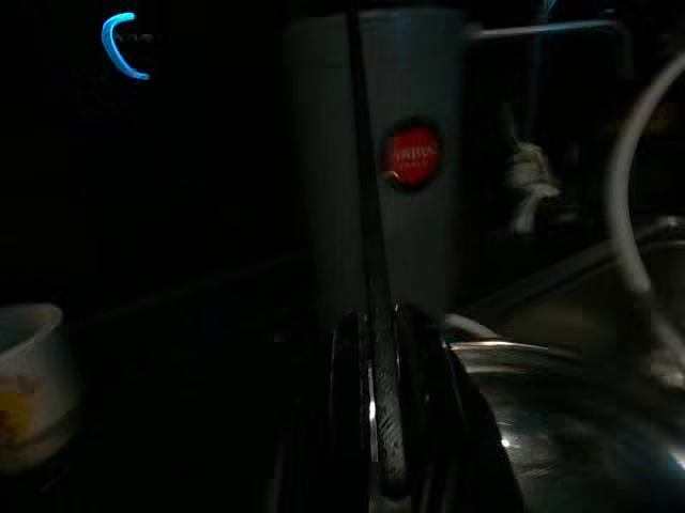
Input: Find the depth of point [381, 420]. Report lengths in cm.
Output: 8.2
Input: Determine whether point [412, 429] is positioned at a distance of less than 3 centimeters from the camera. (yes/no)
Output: No.
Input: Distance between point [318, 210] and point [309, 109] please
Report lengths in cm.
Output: 6.8
